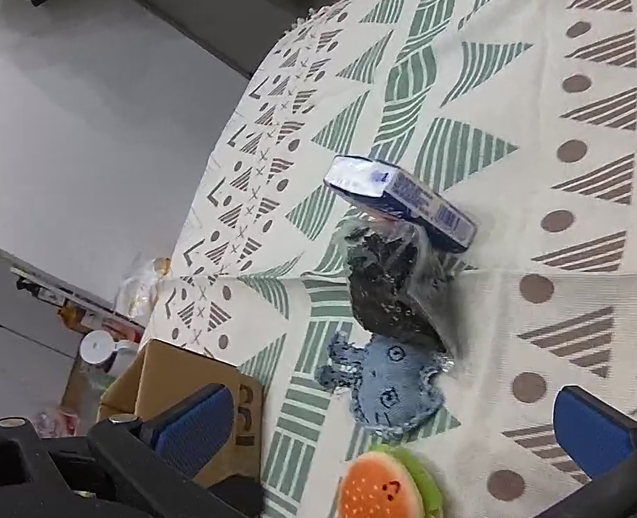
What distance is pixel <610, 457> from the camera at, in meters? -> 0.09 meters
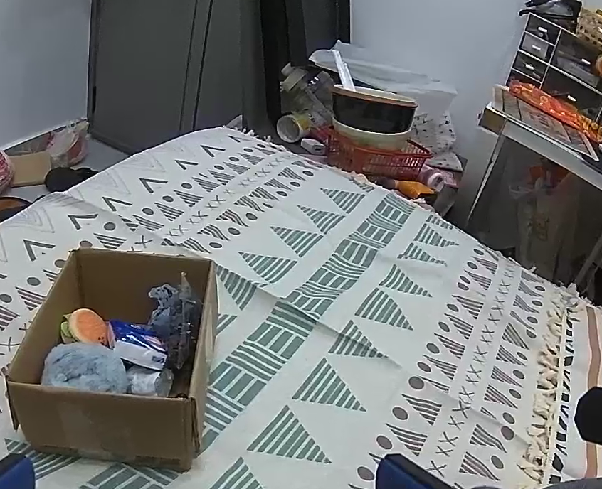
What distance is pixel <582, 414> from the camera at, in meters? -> 0.15 meters
